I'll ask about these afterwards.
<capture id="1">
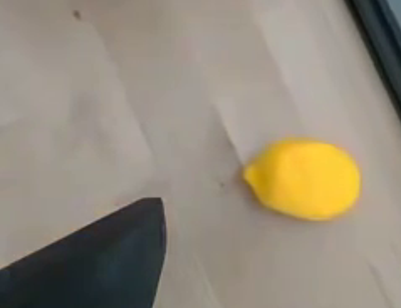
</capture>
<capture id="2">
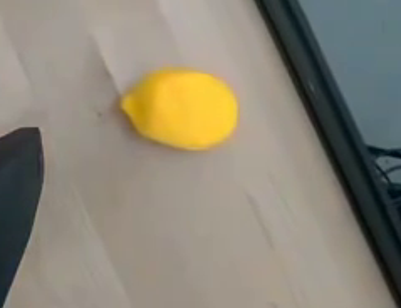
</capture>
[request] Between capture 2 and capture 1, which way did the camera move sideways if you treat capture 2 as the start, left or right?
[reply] left
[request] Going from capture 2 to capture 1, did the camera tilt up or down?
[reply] up
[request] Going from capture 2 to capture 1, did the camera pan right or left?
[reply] left
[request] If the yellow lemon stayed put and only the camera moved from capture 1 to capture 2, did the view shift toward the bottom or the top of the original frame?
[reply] the bottom
